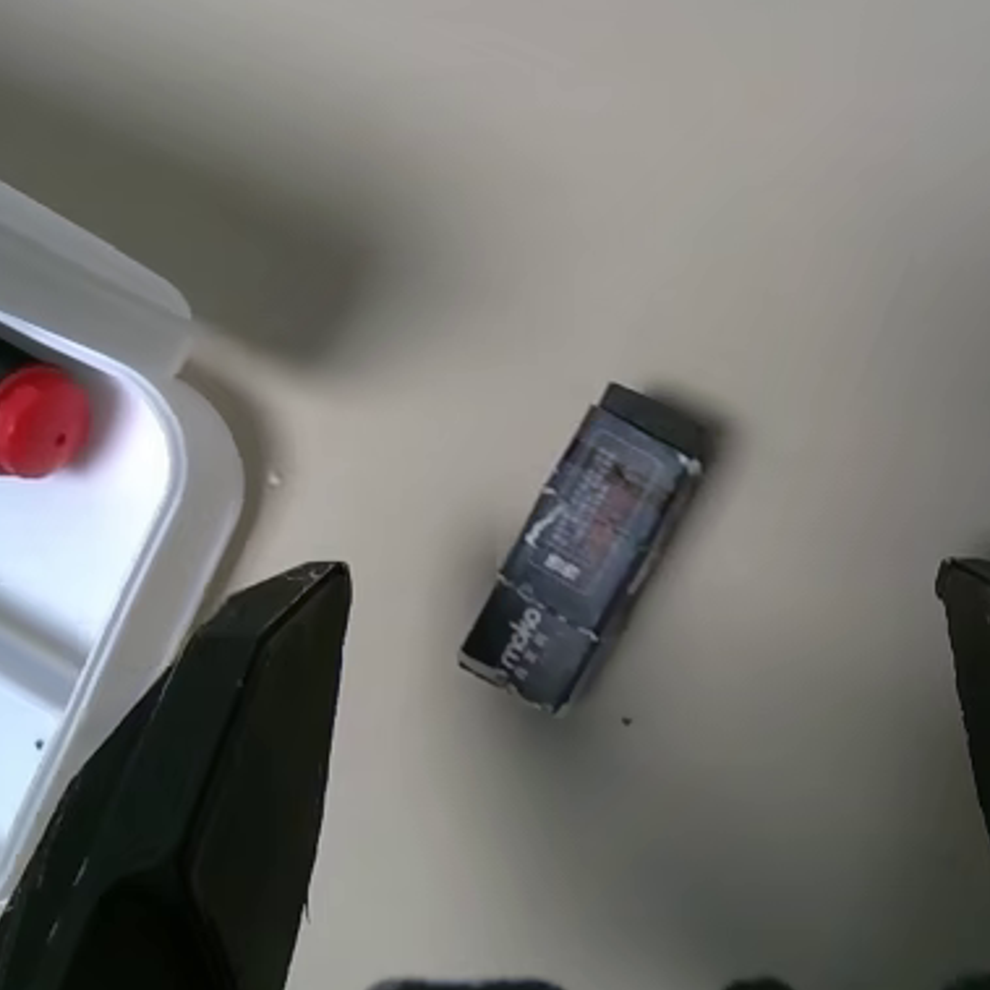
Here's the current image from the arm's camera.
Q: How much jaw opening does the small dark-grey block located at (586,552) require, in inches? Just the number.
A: 0.7
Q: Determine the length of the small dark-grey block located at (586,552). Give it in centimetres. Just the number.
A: 4.2
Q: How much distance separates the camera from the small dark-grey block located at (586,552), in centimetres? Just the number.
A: 13.3
